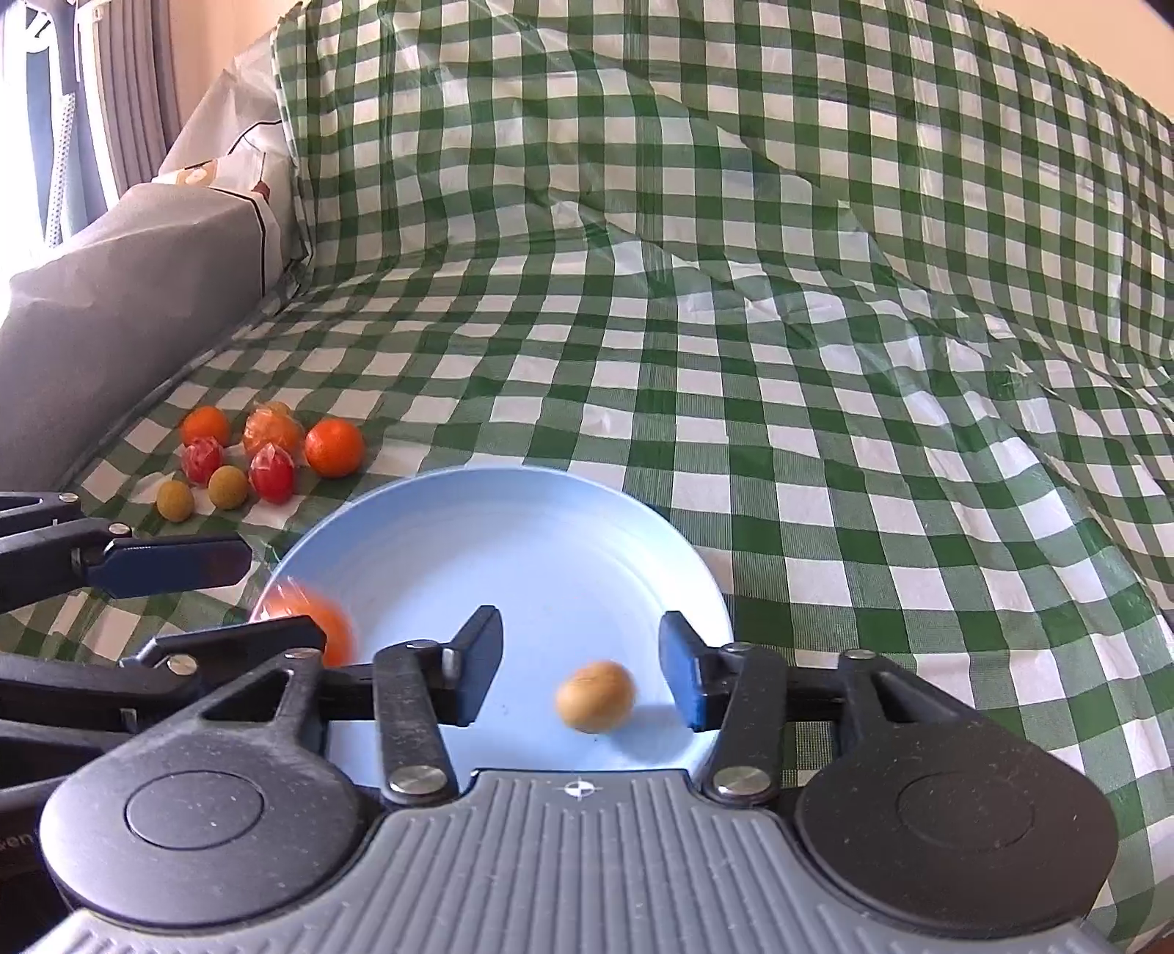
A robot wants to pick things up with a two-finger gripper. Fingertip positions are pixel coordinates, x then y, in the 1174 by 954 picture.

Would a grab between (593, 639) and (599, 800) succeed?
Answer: Yes

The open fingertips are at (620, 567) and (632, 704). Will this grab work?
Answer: No

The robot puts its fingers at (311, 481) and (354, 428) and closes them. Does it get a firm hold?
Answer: Yes

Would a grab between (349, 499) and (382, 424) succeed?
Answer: No

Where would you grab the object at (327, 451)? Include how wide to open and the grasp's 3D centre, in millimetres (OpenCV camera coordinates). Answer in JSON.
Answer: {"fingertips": [[313, 491], [354, 420]], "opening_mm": 70, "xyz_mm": [-151, -24, 314]}

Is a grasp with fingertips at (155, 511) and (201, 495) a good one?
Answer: Yes

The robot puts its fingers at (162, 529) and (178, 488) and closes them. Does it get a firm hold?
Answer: Yes

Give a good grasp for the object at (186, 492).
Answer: [[153, 511], [204, 496]]

